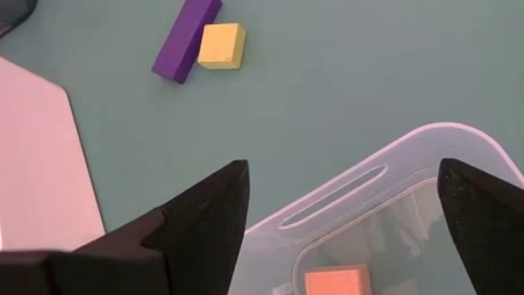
[request] If a function returns true when its first argument is nearer the camera, does `check(the salmon-orange bar seen at <339, 287>, the purple bar seen at <173, 62>)` return true?
[reply] yes
[request] Measuring in pixels up from the bottom edge of the photo, is the yellow cube seen at <223, 40> at a greater height than the salmon-orange bar seen at <339, 287>?
[reply] yes
[request] Tap the purple bar seen at <173, 62> on its side nearest the salmon-orange bar seen at <339, 287>. Does it scoot right or left as the camera sees it?
[reply] left
[request] The purple bar seen at <173, 62> never gets reached by a sideways scan starting at the image centre if the scan goes which way, right or left?
[reply] right
[request] To pass between the salmon-orange bar seen at <339, 287> and the yellow cube seen at <223, 40> without going around either, which side of the salmon-orange bar seen at <339, 287> should the fingers skim past, right or left?
[reply] left
